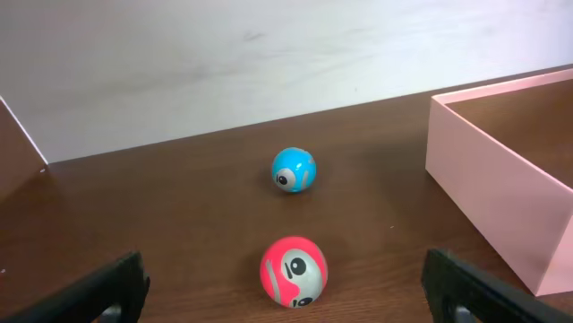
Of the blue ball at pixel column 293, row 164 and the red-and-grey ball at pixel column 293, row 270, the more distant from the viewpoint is the blue ball.
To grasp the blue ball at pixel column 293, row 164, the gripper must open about 2 inches.
